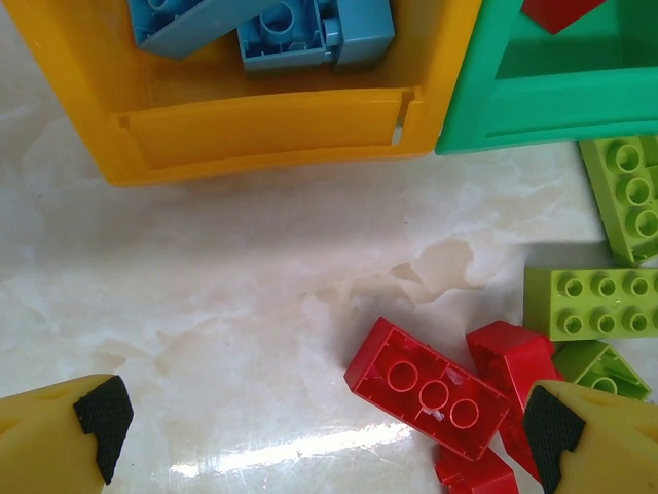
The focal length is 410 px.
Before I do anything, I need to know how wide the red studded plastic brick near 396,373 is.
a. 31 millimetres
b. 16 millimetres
a. 31 millimetres
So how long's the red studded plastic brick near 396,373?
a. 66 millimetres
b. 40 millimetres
a. 66 millimetres
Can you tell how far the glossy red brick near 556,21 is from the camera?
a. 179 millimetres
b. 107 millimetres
a. 179 millimetres
